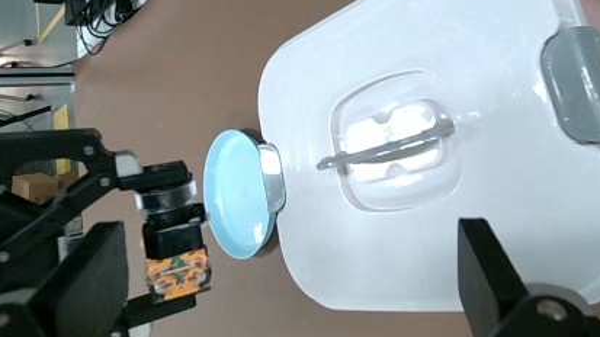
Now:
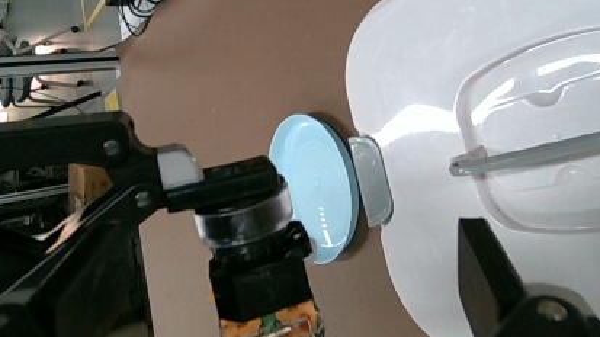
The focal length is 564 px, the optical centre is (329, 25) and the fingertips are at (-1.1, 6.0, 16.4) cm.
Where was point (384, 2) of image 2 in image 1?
[288, 42]
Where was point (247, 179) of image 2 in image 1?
[169, 173]
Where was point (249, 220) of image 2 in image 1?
[168, 197]
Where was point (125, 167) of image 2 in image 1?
[96, 163]
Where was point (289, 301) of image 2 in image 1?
[190, 248]
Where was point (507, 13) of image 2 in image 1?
[363, 57]
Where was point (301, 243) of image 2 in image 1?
[200, 215]
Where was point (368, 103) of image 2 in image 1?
[272, 119]
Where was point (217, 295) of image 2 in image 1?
[146, 244]
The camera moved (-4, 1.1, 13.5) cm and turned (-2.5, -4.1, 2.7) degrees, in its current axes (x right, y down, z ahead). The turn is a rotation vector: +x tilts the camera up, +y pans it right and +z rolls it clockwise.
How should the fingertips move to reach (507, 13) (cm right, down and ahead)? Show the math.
In image 1: (363, 57)
Lens distortion: small
Corrected for the turn = (363, 57) rotated by (2.5, 4.1, -2.7) degrees = (405, 30)
Shift in x = 405 − 507 = -102 px
Pixels from centre = 405 − 329 = 76 px
Depth = (focal length × move right − pixels from centre × move ahead) / shift = (564 × (-4) − 76 × 13.5) / (-102) = (-2256 − 1026) / (-102) = -3282 / (-102) = 32.2 cm
Right of the camera = (x − centre x) × depth / focal length = (507 − 329) × 32.2 / 564 = 10.2 cm
Down from the camera = (y − centre y) × depth / focal length = (13 − 25) × 32.2 / 564 = -0.7 cm
From the fingertips = (right, down, depth) − fingertips = (10.2, -0.7, 32.2) − (-1.1, 6.0, 16.4) = (11.3, -6.7, 15.8) cm
Between the fingers? no
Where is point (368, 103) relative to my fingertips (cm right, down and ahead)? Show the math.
In image 1: (272, 119)
Lens distortion: small
Corrected for the turn = (272, 119) rotated by (2.5, 4.1, -2.7) degrees = (317, 95)
Shift in x = 317 − 368 = -51 px
Pixels from centre = 317 − 329 = -12 px
Depth = (focal length × move right − pixels from centre × move ahead) / shift = (564 × (-4) − (-12) × 13.5) / (-51) = (-2256 − (-162)) / (-51) = -2094 / (-51) = 41.1 cm
Right of the camera = (x − centre x) × depth / focal length = (368 − 329) × 41.1 / 564 = 2.8 cm
Down from the camera = (y − centre y) × depth / focal length = (103 − 25) × 41.1 / 564 = 5.7 cm
From the fingertips = (right, down, depth) − fingertips = (2.8, 5.7, 41.1) − (-1.1, 6.0, 16.4) = (3.9, -0.3, 24.7) cm
Between the fingers? no
